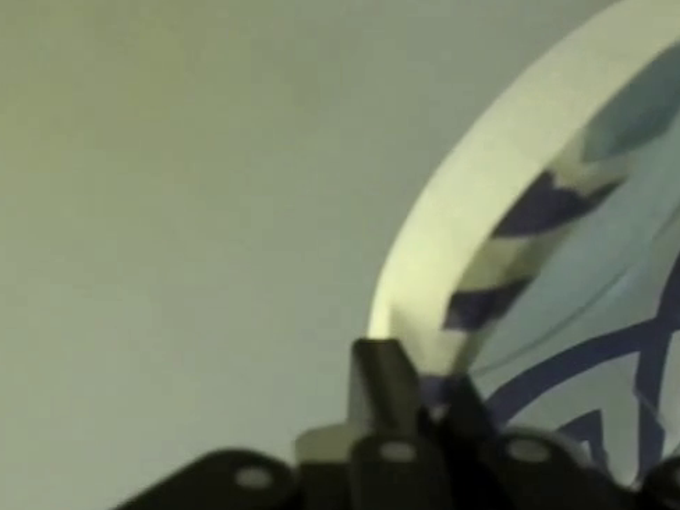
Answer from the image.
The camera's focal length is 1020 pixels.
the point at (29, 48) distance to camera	42.8 centimeters
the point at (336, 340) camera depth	49.2 centimeters
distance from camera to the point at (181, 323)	46.0 centimeters
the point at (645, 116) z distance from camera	14.8 centimeters
